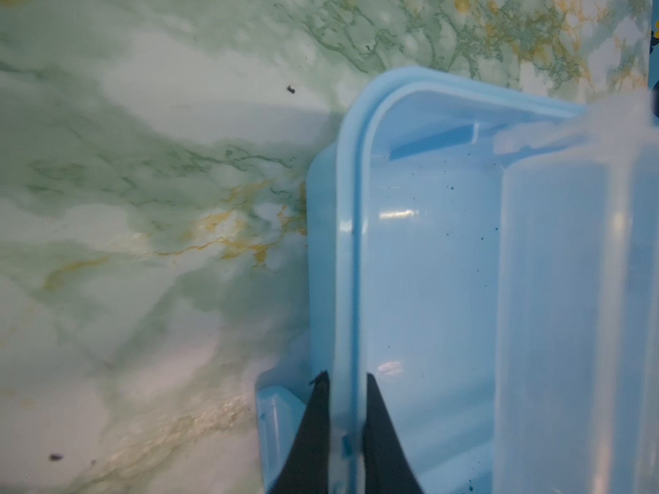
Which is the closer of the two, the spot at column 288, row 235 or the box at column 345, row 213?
the box at column 345, row 213

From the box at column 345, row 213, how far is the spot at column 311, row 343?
87 mm

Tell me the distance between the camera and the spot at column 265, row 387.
133 mm

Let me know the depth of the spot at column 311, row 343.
139 mm

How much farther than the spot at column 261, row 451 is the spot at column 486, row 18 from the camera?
41 mm

